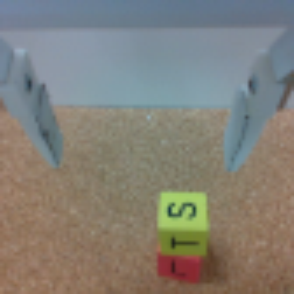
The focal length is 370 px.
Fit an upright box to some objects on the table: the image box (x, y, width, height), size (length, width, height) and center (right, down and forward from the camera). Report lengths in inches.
red letter cube: [158, 245, 45, 39]; [1.4, 0.3, 1.4]; [1.0, 3.8, 11.6] in

